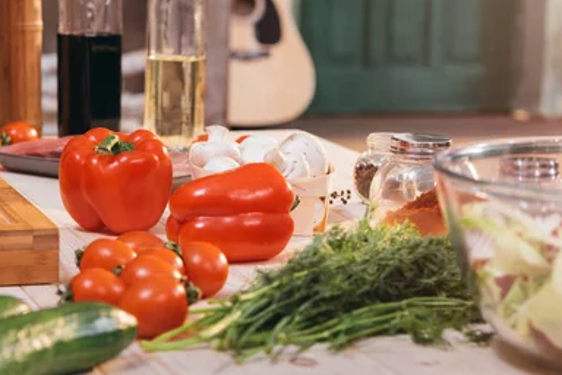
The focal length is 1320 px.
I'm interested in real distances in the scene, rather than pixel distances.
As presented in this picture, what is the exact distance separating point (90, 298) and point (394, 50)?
5.55m

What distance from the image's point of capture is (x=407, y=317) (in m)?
1.08

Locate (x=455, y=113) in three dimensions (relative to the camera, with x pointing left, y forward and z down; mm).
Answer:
(-876, 6673, -370)

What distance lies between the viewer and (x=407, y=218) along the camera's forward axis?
1.37 meters

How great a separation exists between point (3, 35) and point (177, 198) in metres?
0.91

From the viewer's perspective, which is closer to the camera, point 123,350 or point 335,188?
point 123,350

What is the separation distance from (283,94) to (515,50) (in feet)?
5.52

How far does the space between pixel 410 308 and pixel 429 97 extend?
5571 millimetres

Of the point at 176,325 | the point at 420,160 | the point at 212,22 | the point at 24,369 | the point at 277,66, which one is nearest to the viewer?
the point at 24,369

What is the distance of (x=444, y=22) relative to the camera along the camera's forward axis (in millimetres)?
6602

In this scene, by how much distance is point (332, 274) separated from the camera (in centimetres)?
108

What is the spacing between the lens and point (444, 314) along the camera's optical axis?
1.11 m

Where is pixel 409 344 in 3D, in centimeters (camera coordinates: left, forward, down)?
(-10, 108, 13)

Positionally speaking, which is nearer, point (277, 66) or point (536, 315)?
point (536, 315)

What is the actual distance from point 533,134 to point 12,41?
4.19 metres

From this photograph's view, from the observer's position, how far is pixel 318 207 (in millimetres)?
1512

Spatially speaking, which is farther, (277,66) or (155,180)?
(277,66)

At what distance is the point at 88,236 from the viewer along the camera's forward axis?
4.92 feet

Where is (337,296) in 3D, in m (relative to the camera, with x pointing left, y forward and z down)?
(-0.05, 1.08, 0.09)

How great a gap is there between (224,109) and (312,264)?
7.06ft

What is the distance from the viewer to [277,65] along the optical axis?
18.1 ft

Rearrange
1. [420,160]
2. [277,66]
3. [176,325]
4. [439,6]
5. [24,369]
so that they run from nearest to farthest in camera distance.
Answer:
1. [24,369]
2. [176,325]
3. [420,160]
4. [277,66]
5. [439,6]

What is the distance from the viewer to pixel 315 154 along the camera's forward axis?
1.49m
